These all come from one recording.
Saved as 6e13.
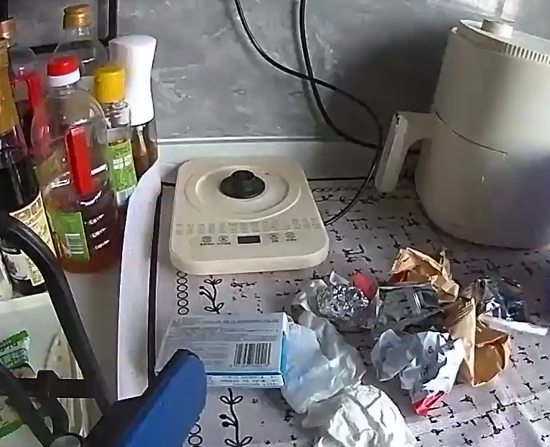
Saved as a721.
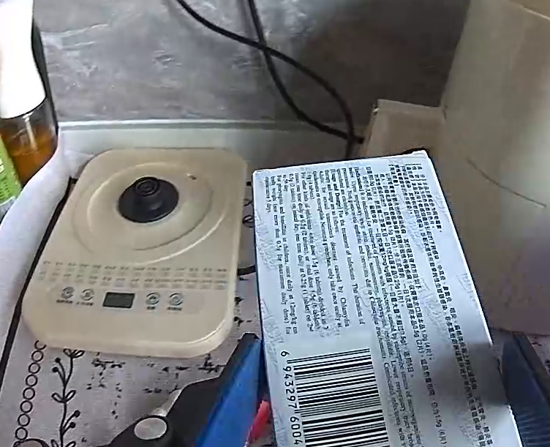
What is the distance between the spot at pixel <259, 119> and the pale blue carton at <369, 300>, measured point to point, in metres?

About 0.353 m.

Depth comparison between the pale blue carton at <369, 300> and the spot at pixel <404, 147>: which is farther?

The spot at pixel <404, 147>.

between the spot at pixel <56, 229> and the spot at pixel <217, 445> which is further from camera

The spot at pixel <56, 229>.

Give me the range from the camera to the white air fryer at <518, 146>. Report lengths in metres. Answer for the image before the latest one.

About 0.434 m.

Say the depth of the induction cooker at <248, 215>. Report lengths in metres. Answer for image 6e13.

About 0.513 m.

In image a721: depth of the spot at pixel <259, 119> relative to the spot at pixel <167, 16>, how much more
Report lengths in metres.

About 0.073 m.

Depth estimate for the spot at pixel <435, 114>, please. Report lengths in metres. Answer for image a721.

About 0.318 m.

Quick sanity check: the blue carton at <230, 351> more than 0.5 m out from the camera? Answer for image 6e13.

No.

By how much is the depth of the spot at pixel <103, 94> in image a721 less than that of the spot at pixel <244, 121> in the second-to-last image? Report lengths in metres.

0.190 m.

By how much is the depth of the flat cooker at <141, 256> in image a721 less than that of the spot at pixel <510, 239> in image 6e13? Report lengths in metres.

0.154 m.

